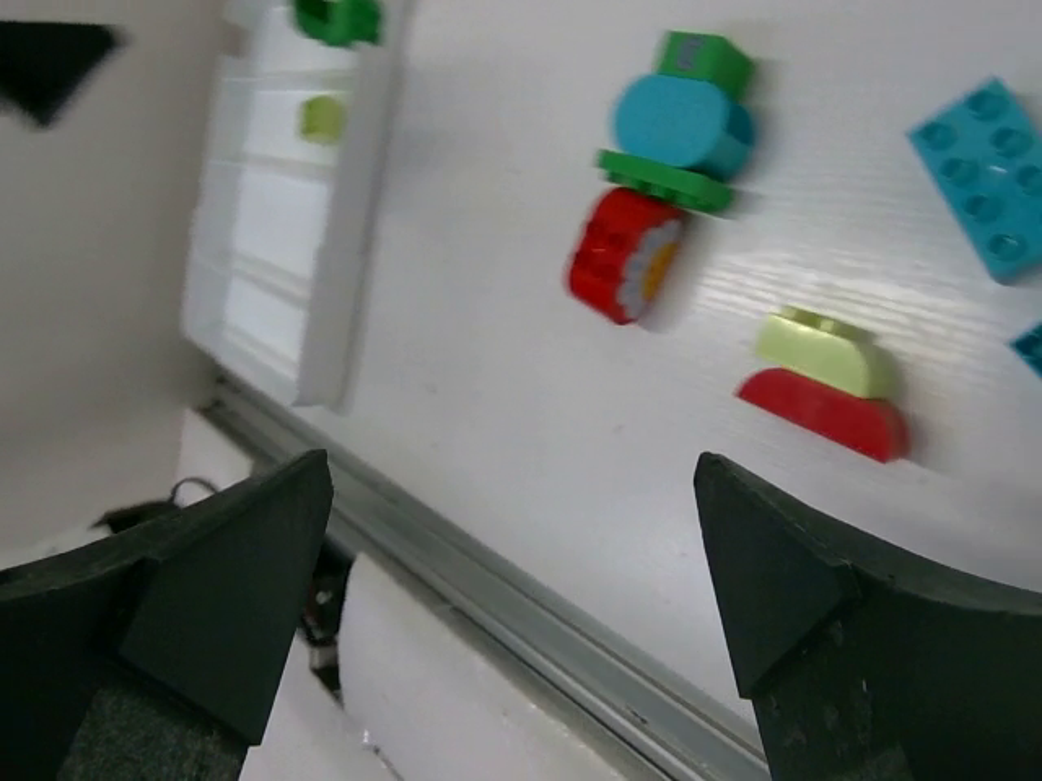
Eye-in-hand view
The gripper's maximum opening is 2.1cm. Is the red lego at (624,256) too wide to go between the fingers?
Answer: Yes.
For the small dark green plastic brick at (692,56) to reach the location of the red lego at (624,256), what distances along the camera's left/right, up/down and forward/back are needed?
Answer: Left by 2.9cm, then down by 8.7cm, then forward by 1.6cm.
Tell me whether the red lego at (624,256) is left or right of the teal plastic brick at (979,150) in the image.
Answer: Left.
